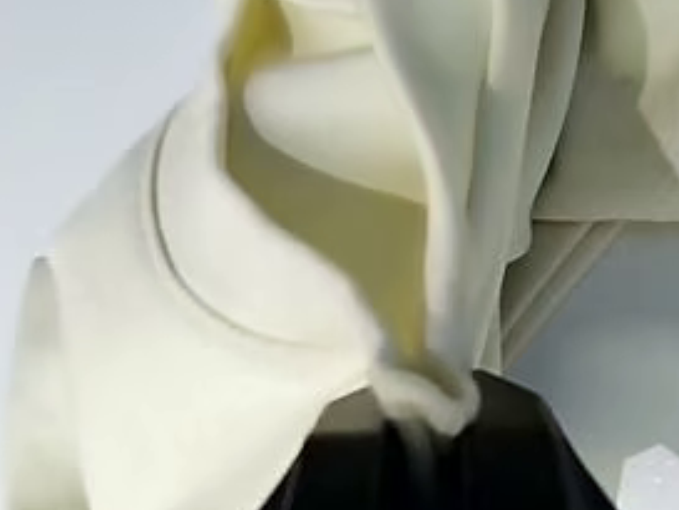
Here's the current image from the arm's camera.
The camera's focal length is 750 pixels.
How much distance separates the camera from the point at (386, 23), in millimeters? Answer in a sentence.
The z-distance from the camera to the point at (386, 23) is 108 mm.
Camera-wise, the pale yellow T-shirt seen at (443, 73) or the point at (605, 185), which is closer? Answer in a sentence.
In this photo, of the pale yellow T-shirt seen at (443, 73) and the point at (605, 185), the one closer to the camera is the pale yellow T-shirt seen at (443, 73).
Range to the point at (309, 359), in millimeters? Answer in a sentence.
The point at (309, 359) lies at roughly 99 mm from the camera.
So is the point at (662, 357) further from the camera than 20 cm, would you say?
no
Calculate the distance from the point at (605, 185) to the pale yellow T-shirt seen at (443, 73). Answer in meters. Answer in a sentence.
The 3D distance between the point at (605, 185) and the pale yellow T-shirt seen at (443, 73) comes to 0.054 m.
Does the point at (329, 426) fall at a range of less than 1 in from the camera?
no
